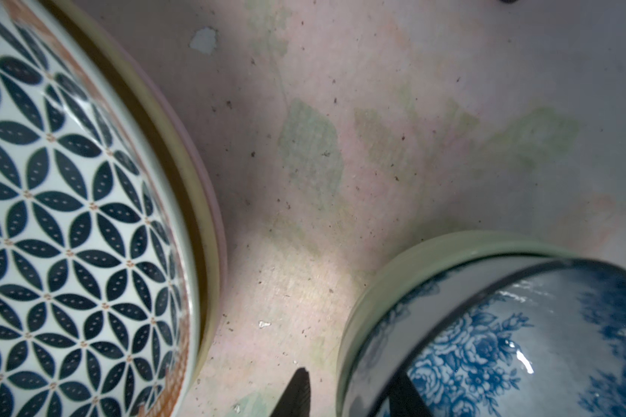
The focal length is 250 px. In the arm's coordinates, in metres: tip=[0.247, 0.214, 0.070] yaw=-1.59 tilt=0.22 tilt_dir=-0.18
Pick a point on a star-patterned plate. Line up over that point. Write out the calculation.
Star-patterned plate: pixel (77, 233)
Spot straight below the gripper: (339, 300)
Gap right in the picture ≈ -0.114 m
Gap up in the picture ≈ 0.046 m
Picture right, in the arm's axes = (cos(yaw), sin(yaw)) = (cos(-1.59), sin(-1.59)) = (-0.019, -1.000)
Picture up, in the arm's axes = (-sin(yaw), cos(yaw)) = (1.000, -0.019)
Move = gap right * picture right + gap up * picture up = -0.114 * (-0.019, -1.000) + 0.046 * (1.000, -0.019) = (0.048, 0.113) m
Target = tip + move = (0.247, 0.214) + (0.048, 0.113) = (0.295, 0.327) m
Length of the move = sqrt(0.048^2 + 0.113^2) = 0.123 m
Lined up already (within 0.02 m)? 0.123 >= 0.02, so no
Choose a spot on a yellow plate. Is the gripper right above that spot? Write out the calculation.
Yellow plate: pixel (205, 241)
Spot straight below the gripper: (339, 300)
Gap right in the picture ≈ -0.050 m
Gap up in the picture ≈ 0.047 m
Picture right, in the arm's axes = (cos(yaw), sin(yaw)) = (cos(-1.59), sin(-1.59)) = (-0.019, -1.000)
Picture up, in the arm's axes = (-sin(yaw), cos(yaw)) = (1.000, -0.019)
Move = gap right * picture right + gap up * picture up = -0.050 * (-0.019, -1.000) + 0.047 * (1.000, -0.019) = (0.048, 0.049) m
Target = tip + move = (0.247, 0.214) + (0.048, 0.049) = (0.295, 0.263) m
Length of the move = sqrt(0.048^2 + 0.049^2) = 0.069 m
Lined up (within 0.02 m)? 0.069 >= 0.02, so no
